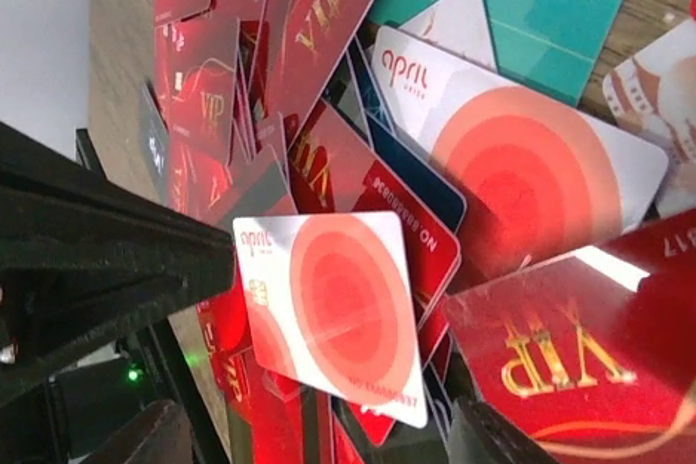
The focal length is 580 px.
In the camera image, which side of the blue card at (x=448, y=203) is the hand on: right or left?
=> left
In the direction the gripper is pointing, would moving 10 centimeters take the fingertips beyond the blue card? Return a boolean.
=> true
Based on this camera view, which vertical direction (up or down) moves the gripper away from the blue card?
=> down
